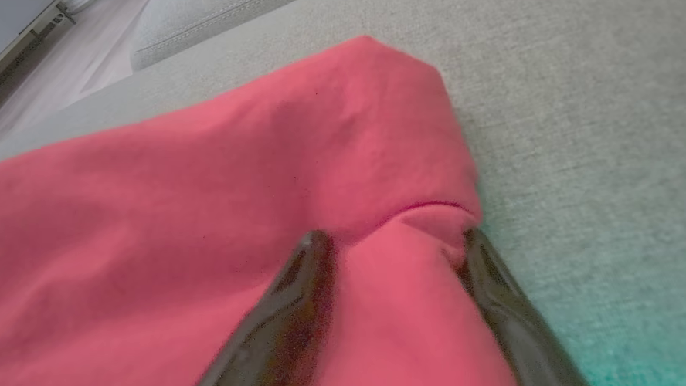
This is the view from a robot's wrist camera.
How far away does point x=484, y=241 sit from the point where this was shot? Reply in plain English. Point x=484, y=241 sits 8.8 cm from the camera.
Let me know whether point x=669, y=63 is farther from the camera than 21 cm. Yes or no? No.
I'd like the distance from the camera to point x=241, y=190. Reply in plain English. Point x=241, y=190 has a depth from the camera of 10.6 cm.
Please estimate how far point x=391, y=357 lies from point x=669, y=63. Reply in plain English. A string stretched from point x=391, y=357 to point x=669, y=63 would measure 11.4 cm.
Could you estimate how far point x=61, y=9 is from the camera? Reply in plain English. From where the picture was taken, point x=61, y=9 is about 269.5 cm away.
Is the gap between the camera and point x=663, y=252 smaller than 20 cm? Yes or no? Yes.
